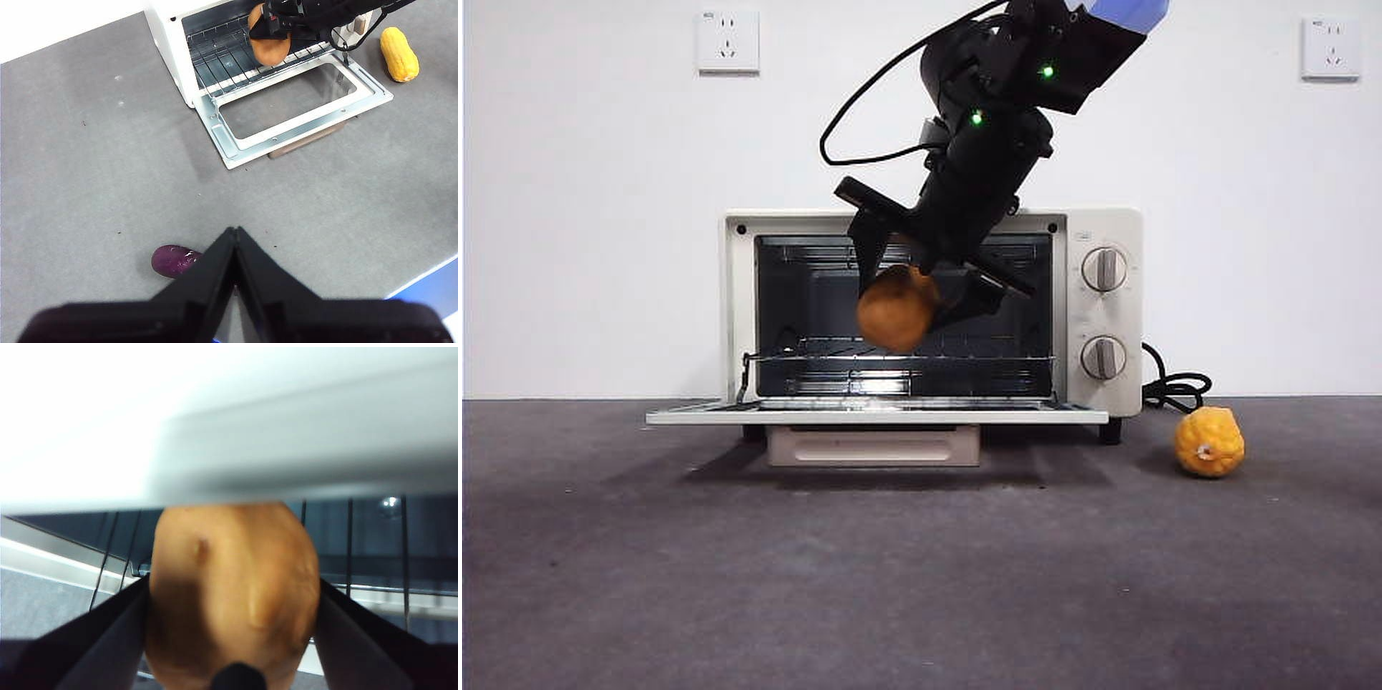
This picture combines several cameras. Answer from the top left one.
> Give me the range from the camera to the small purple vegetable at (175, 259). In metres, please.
About 0.42 metres.
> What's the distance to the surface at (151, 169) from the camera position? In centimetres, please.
About 55 centimetres.
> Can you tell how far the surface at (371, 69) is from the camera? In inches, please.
About 24 inches.
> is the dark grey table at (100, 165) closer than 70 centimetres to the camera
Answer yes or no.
Yes.
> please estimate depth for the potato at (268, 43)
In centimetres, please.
About 52 centimetres.
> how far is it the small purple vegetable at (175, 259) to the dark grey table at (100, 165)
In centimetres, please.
About 24 centimetres.
